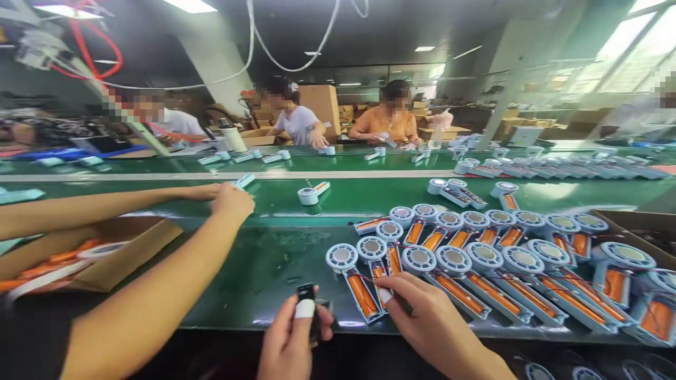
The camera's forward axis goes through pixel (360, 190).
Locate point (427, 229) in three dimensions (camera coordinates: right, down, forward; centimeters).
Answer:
(16.5, 12.9, 41.2)

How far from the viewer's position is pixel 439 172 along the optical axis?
2.603 ft

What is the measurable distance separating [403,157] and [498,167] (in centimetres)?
108.6

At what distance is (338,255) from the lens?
0.311 metres

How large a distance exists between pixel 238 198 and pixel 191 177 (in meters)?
0.648

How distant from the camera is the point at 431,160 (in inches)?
46.61

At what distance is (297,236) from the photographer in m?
0.426

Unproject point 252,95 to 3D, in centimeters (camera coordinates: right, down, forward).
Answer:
(-322.3, -370.2, 495.1)

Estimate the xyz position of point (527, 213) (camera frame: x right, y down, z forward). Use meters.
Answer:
(0.405, 0.076, 0.404)

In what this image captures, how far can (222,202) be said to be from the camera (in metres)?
0.379

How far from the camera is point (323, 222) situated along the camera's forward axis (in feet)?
1.576

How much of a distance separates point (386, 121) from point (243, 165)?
105.5 centimetres

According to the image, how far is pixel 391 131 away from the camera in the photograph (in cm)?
125.8

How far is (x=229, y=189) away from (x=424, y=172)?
0.750m

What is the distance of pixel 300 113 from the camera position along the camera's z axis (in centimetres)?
128.2

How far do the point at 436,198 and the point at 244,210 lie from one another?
2.049 feet

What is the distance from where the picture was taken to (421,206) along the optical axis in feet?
1.439

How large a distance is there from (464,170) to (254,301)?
851 mm
